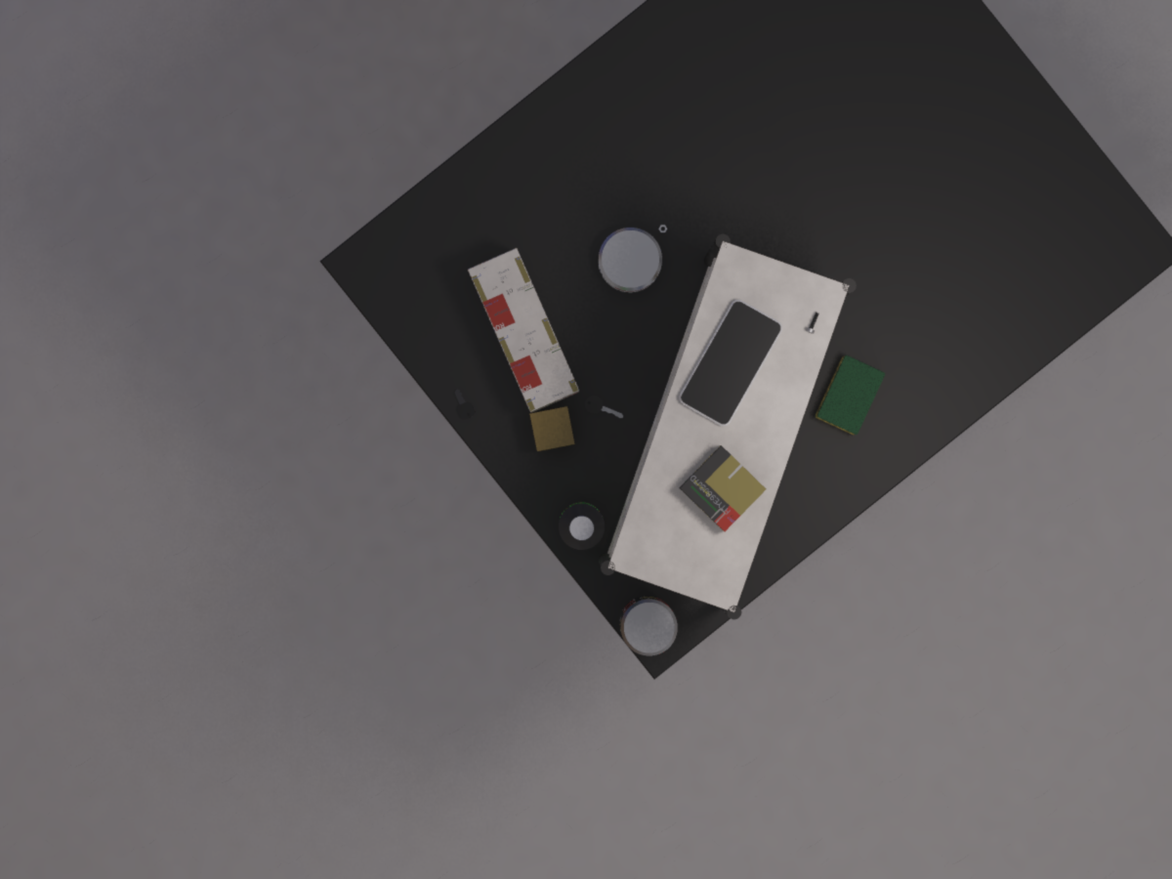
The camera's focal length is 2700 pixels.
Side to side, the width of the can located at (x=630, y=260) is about 0.08 m.
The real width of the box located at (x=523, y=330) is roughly 0.07 m.
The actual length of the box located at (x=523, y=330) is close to 0.20 m.
